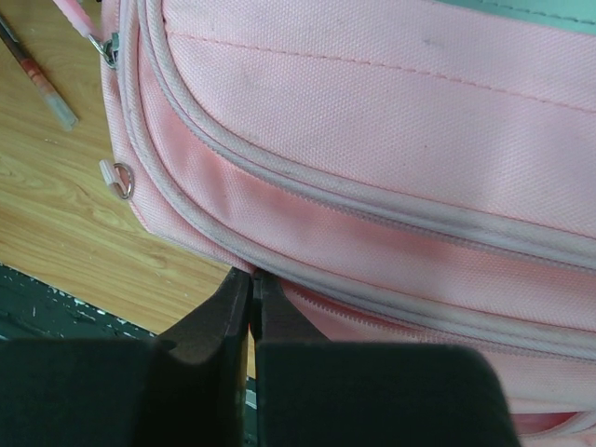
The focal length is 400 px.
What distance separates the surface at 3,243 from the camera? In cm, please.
33.1 centimetres.
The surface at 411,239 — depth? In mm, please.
112 millimetres.
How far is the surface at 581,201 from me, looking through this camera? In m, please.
0.103 metres.
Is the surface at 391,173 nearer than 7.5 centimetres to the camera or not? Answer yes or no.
No.
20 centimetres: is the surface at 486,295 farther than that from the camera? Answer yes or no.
No.
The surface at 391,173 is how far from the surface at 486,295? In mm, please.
43 millimetres.
